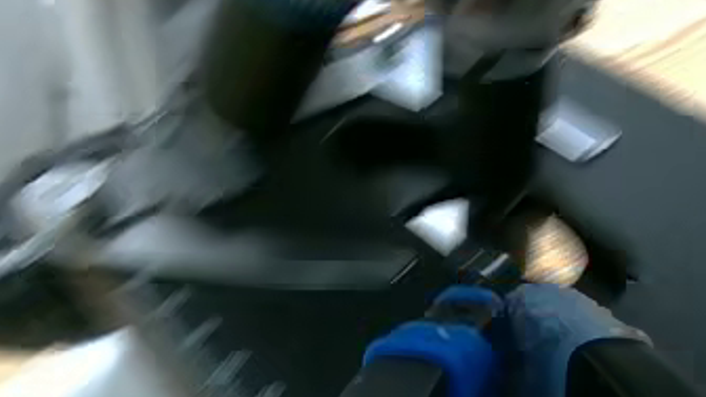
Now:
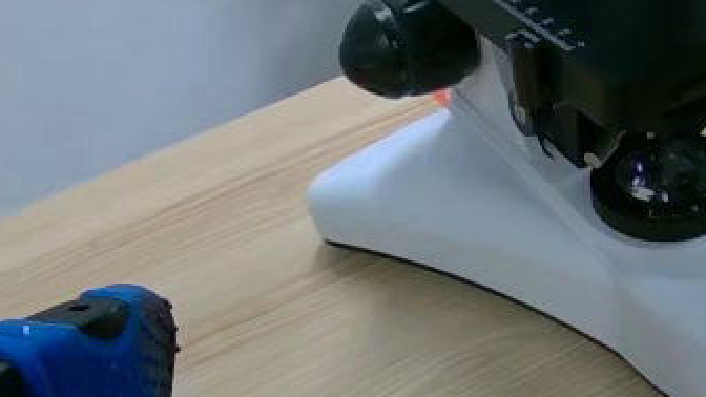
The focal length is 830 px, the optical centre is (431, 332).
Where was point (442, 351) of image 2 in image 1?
out of view
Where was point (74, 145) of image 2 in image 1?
out of view
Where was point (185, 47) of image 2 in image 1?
out of view
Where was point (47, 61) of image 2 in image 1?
out of view
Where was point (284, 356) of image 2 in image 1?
out of view
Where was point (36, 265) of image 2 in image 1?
out of view
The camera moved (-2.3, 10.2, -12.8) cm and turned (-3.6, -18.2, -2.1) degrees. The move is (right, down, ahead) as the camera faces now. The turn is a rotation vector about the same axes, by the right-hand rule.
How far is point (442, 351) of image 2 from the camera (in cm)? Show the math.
Match in image 1: out of view, so can't triangulate
Estimated depth ≈ 42.6 cm
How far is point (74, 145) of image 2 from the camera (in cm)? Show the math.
Match in image 1: out of view, so can't triangulate
Estimated depth ≈ 153.4 cm
